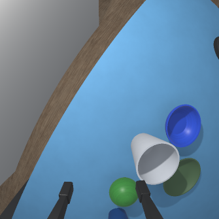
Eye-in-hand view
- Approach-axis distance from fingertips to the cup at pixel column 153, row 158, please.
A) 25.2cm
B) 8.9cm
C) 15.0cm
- C)
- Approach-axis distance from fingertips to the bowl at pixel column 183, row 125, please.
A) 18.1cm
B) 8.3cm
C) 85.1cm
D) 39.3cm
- A)
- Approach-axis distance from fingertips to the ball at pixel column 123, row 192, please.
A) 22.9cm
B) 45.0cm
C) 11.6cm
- C)
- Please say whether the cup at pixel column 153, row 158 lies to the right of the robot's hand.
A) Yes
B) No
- A)
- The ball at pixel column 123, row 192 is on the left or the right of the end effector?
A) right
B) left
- A)
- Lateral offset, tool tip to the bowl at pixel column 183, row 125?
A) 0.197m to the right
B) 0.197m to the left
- A)
